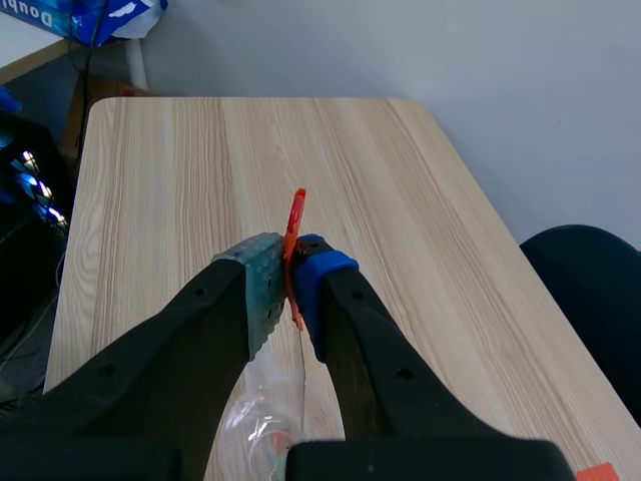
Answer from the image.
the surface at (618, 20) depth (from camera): 60 cm
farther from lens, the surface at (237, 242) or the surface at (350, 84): The surface at (350, 84)
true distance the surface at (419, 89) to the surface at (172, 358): 79 cm
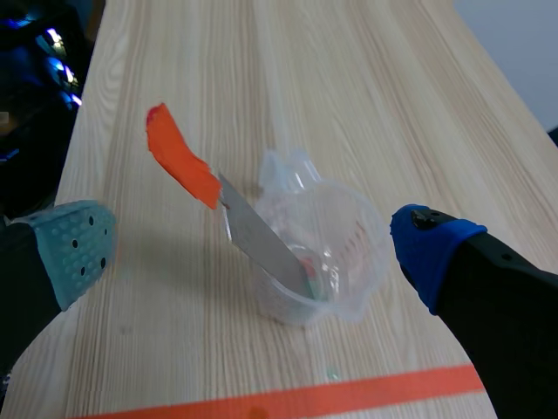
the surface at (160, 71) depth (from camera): 41 cm
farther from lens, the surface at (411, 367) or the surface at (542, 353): The surface at (411, 367)
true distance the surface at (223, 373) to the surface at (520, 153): 45 cm
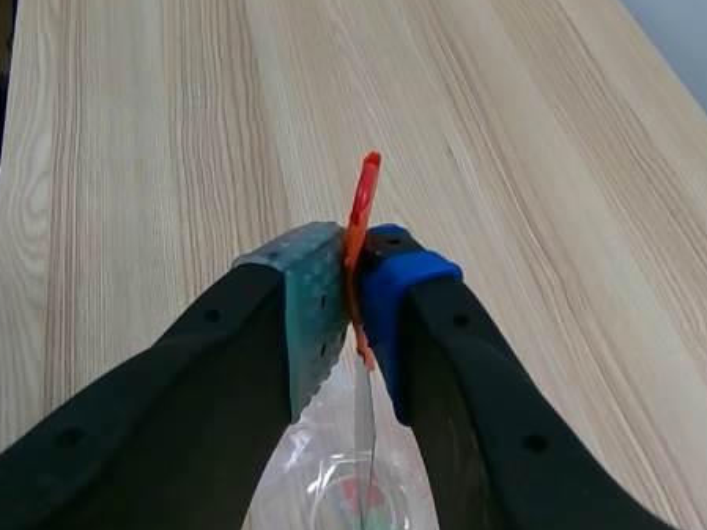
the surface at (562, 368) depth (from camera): 40 cm
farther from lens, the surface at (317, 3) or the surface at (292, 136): The surface at (317, 3)
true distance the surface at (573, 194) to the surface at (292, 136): 23 cm
